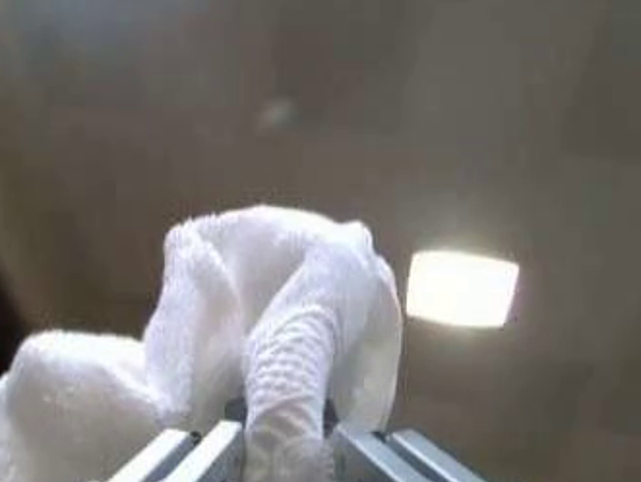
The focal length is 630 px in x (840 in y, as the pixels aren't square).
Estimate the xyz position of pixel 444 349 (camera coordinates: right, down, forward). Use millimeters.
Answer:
(304, 199, 1621)

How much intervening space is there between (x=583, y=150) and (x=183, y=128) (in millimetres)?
781

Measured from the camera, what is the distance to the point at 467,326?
1.558 metres

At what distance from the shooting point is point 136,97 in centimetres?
123.6

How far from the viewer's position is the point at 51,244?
4.871ft

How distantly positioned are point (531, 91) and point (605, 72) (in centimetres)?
11.8

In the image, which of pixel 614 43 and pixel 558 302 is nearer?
pixel 614 43

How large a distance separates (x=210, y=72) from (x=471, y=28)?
0.481 m

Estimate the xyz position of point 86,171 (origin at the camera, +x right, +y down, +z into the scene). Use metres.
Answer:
(-0.537, -0.122, 1.368)

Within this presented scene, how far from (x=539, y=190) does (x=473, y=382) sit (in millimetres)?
532

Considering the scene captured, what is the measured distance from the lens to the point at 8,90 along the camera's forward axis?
1.246 m

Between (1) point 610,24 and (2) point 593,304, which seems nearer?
(1) point 610,24

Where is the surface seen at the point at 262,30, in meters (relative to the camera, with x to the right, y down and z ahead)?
(-0.109, -0.293, 1.124)

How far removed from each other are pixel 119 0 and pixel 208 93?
0.713ft

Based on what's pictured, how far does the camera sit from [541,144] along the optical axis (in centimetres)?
122.9

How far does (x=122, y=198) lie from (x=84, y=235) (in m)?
0.164

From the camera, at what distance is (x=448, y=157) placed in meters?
1.263

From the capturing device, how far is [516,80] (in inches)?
45.28

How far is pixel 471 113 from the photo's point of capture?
1.198 metres

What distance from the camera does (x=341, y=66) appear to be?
45.54 inches

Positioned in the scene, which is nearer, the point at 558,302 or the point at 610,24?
the point at 610,24
